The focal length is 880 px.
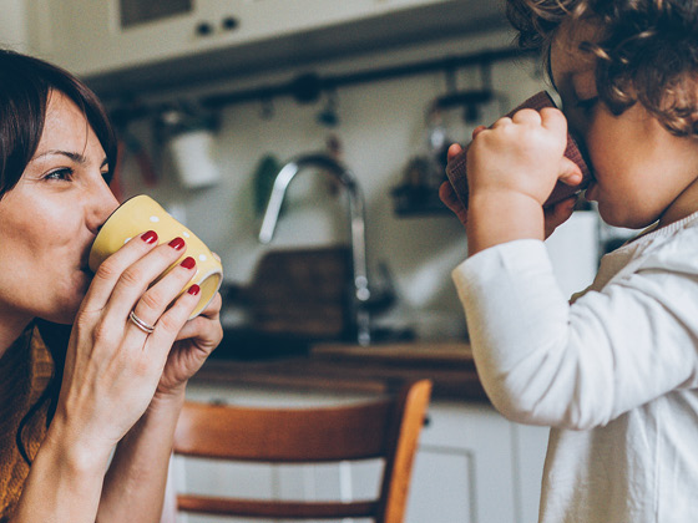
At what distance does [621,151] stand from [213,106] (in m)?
2.05

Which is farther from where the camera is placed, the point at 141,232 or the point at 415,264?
the point at 415,264

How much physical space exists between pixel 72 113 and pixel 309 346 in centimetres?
139

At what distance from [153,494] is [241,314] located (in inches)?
64.9

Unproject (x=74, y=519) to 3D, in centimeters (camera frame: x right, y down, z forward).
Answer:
(-24, 23, 76)

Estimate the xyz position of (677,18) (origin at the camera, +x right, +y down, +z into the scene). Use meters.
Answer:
(0.25, -0.18, 0.68)

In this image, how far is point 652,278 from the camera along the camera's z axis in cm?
63

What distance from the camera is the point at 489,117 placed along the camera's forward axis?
2.18 metres

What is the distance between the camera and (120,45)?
7.69ft

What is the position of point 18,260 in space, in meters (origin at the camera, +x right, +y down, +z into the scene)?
(-0.33, 0.00, 0.84)

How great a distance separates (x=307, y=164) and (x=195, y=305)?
4.84 ft

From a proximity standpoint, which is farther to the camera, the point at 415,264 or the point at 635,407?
the point at 415,264

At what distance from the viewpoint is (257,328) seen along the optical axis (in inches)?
97.5

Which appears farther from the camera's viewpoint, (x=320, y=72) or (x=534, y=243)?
(x=320, y=72)

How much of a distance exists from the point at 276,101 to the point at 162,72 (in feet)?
1.14

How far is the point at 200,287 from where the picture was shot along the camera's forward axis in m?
0.85

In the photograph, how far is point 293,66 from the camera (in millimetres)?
2486

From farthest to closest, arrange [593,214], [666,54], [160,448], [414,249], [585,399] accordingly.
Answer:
[414,249], [593,214], [160,448], [666,54], [585,399]

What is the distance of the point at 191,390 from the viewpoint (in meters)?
2.09

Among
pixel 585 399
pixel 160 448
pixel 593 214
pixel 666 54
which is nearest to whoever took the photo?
pixel 585 399

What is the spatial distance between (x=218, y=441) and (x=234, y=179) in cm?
148

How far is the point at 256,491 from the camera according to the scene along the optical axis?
6.42 feet

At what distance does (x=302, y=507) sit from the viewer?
122 cm
